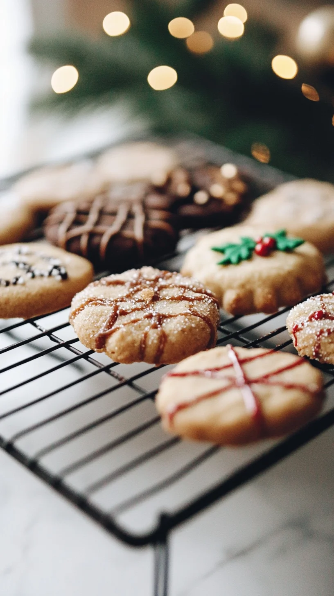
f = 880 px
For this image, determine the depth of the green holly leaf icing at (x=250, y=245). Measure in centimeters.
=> Depth: 41.4 cm.
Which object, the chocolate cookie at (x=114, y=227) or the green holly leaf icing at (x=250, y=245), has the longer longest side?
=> The chocolate cookie, at its longest.
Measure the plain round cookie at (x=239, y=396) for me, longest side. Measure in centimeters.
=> I'd say 6.0 cm.
